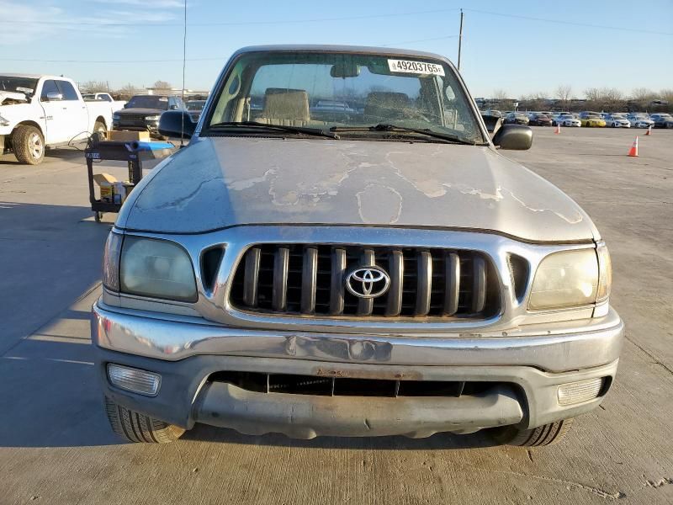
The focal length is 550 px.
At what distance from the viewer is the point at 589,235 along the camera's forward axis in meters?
2.15

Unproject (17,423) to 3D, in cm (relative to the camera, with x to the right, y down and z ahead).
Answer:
(-155, 83, 266)

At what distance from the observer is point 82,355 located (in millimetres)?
3367

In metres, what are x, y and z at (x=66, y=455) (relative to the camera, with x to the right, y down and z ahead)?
(-1.22, 0.91, 2.46)

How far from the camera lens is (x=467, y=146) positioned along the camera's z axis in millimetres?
3117

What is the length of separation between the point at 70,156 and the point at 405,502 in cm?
1434

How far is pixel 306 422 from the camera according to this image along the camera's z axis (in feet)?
6.22

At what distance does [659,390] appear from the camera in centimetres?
319

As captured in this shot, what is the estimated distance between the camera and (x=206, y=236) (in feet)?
6.41

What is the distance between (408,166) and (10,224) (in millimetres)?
5882

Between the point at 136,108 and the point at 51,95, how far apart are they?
5.63m

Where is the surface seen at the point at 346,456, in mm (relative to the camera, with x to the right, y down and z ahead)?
(44, 935, 2510)

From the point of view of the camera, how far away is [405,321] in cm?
195

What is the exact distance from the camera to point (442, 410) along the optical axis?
1.93 m

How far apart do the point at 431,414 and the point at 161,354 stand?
0.97m

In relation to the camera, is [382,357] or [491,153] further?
[491,153]

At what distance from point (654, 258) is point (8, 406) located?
617cm

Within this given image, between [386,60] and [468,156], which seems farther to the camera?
[386,60]

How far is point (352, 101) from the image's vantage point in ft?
11.3

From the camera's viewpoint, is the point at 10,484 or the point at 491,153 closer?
the point at 10,484

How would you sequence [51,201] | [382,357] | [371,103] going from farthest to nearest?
[51,201] → [371,103] → [382,357]

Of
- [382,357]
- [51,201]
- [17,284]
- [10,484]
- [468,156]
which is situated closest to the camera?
[382,357]

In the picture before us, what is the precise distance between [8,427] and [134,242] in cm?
132
